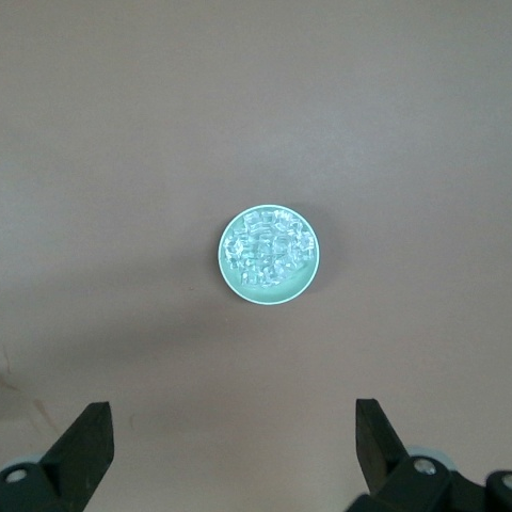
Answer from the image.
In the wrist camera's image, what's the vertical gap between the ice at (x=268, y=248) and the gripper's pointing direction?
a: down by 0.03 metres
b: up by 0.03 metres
b
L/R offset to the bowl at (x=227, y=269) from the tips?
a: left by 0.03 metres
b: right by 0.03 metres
a
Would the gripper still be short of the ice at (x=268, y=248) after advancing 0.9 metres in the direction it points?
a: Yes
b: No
b
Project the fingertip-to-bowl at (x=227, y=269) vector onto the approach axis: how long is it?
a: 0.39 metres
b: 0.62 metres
a
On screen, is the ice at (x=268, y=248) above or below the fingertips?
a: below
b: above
b
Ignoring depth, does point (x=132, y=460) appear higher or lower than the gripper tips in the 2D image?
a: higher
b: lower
b
